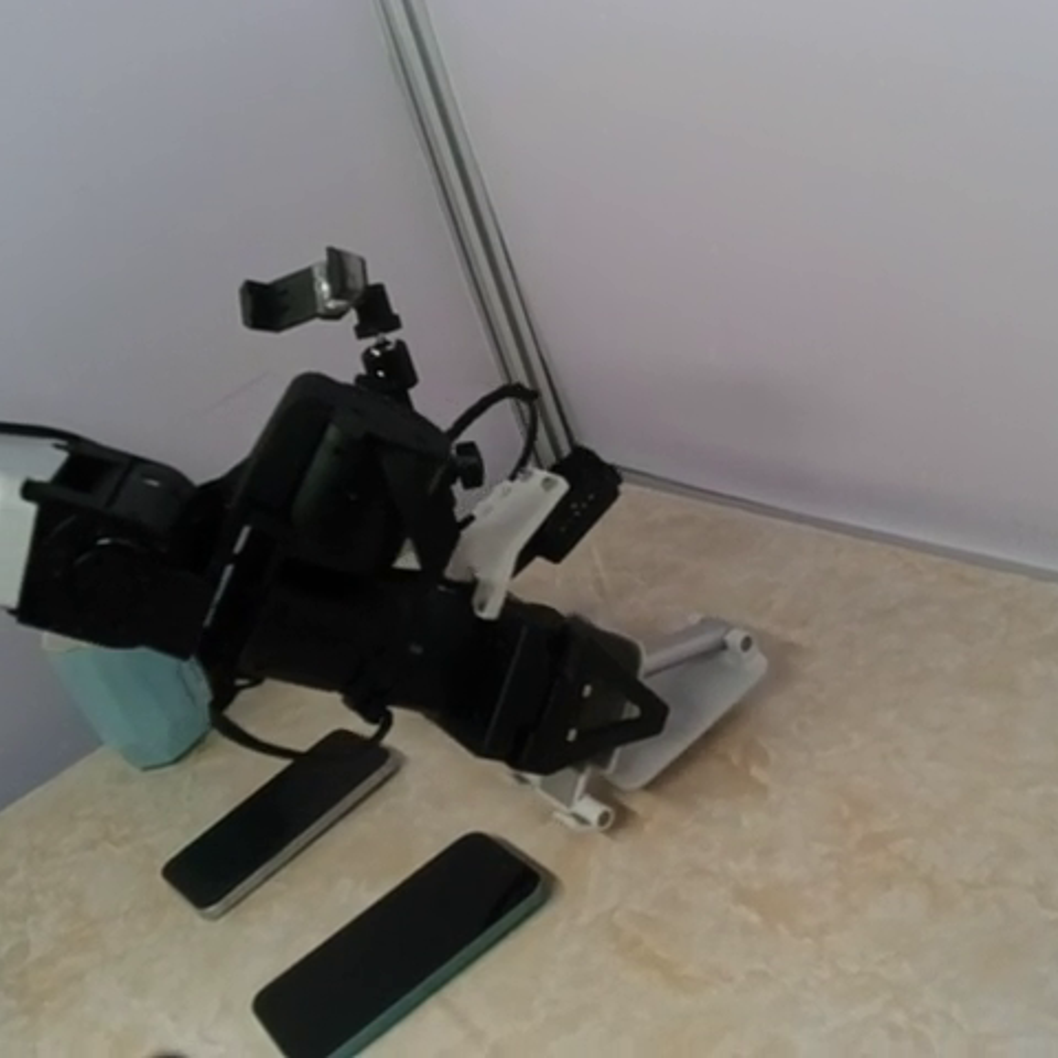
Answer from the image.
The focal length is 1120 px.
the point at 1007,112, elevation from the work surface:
10.5 inches
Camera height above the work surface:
14.7 inches
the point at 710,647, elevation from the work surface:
2.0 inches
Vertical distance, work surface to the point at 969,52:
11.8 inches
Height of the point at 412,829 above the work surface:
0.0 inches
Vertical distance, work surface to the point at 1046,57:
11.6 inches
